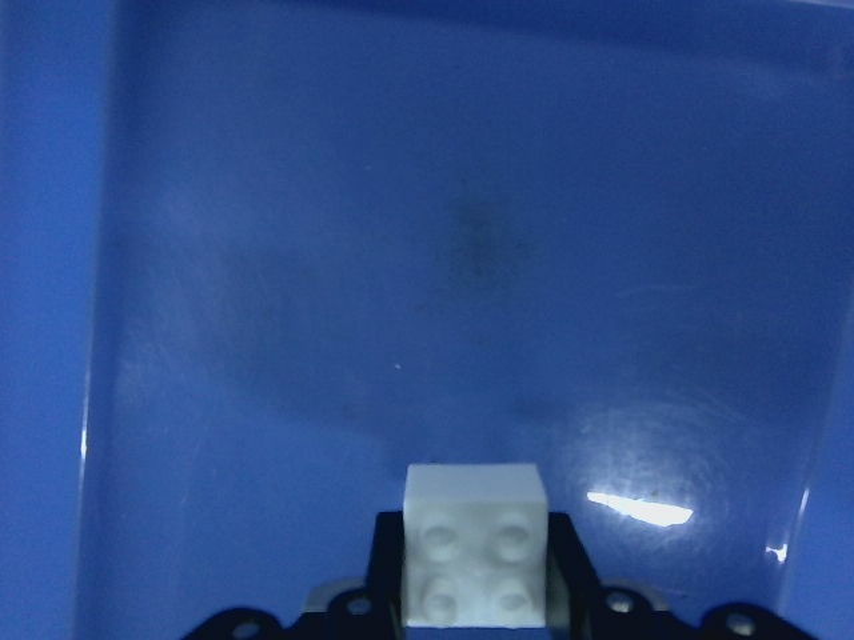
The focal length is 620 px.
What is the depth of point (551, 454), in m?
0.184
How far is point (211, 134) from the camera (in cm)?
17.7
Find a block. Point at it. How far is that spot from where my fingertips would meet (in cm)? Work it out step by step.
Where the fingertips would meet: at (478, 544), depth: about 16.0 cm
Block: at (475, 519), depth: about 13.3 cm
Forward = object depth - fingertip depth = 13.3 - 16.0 = -2.7 cm
Right of the fingertips: about -0.3 cm
Down from the fingertips: about -1.5 cm
Straight-line distance = sqrt(forward^2 + right^2 + down^2) = sqrt((-2.7)^2 + (-0.3)^2 + (-1.5)^2) = 3.1 cm
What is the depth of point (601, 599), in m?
0.112
